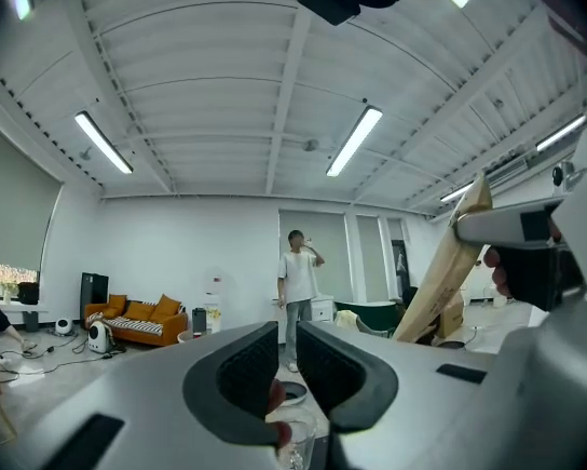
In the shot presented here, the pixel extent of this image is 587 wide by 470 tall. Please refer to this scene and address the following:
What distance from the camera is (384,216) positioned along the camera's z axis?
12.317 ft

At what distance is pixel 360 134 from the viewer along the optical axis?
152.0 centimetres

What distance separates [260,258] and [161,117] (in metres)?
2.461

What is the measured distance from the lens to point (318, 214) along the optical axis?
11.163 feet

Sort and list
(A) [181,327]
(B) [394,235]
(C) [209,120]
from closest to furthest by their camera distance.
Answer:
(C) [209,120] → (A) [181,327] → (B) [394,235]

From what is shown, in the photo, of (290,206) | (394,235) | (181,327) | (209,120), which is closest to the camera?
(209,120)

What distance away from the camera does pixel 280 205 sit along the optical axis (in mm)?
3107

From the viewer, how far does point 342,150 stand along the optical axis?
177.2 centimetres

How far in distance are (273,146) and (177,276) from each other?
2.476m

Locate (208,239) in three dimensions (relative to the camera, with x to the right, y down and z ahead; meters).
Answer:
(-1.451, 0.068, 2.598)

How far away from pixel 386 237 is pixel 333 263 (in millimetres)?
1562

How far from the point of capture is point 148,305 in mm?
1946

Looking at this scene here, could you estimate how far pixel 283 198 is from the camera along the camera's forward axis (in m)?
3.172

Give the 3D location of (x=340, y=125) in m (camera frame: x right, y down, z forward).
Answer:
(0.577, -1.343, 1.758)

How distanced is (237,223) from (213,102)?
1898mm

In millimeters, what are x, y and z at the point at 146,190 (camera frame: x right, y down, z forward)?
(-2746, -854, 2371)

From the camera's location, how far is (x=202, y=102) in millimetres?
1304

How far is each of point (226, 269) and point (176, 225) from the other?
122.0 centimetres

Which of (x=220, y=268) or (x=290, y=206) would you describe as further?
(x=290, y=206)

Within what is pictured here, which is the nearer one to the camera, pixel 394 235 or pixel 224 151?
pixel 224 151

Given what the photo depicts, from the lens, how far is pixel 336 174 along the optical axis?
2223 mm

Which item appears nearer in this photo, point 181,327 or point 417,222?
point 181,327

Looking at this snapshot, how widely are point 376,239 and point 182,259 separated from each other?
3979 millimetres
